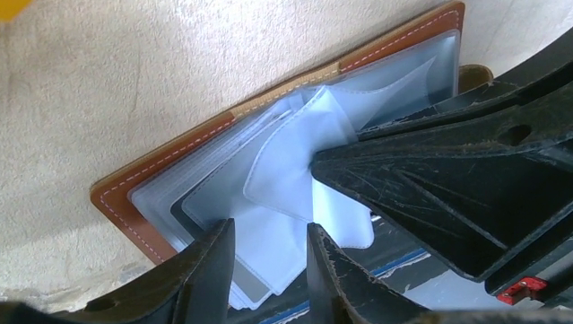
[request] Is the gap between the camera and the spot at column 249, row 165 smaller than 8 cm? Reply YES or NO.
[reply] NO
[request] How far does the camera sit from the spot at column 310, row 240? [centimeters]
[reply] 12.5 cm
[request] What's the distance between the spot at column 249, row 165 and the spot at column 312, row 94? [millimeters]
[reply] 36 mm
